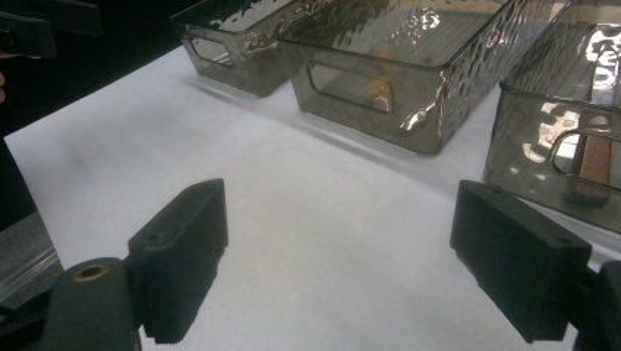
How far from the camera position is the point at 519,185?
19.7 cm

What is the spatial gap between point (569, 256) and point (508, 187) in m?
0.162

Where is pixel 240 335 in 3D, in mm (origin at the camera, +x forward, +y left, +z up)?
(183, 40, -92)

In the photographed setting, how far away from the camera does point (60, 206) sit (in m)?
0.303

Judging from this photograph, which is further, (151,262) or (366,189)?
(366,189)

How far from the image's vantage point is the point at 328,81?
0.933 feet

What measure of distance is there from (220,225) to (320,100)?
224mm

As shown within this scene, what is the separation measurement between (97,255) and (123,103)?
0.844 feet

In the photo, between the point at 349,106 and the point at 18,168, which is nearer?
the point at 349,106

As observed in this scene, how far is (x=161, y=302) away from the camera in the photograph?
2.59 inches

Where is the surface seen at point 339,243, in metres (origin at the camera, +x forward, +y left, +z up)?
(0.211, -0.019, -0.045)

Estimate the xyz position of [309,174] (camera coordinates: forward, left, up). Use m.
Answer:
(0.262, 0.000, 0.001)

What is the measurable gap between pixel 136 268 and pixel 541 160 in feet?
0.658

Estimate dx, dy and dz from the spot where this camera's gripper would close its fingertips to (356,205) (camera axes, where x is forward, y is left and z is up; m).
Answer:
(0.118, -0.025, -0.015)

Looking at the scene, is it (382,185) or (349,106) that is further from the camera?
(349,106)

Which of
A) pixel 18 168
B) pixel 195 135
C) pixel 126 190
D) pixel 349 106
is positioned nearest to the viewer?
pixel 349 106

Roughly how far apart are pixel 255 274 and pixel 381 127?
0.148 meters

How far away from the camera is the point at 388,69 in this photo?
21.4 centimetres

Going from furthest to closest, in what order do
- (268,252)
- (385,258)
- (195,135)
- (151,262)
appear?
(195,135) > (268,252) > (385,258) > (151,262)

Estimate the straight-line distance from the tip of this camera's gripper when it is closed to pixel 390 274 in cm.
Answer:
10.1

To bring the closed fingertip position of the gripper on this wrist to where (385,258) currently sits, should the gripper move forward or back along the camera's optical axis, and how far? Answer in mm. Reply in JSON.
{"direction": "forward", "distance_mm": 85}

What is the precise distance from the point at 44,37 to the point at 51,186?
18.2cm

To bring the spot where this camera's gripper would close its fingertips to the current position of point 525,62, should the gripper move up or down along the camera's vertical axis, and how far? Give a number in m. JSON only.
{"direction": "up", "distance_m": 0.073}

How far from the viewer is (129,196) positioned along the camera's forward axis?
0.955 feet

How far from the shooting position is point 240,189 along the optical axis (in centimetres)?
26.6

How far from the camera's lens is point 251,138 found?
12.36 inches

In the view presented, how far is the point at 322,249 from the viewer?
0.211 metres
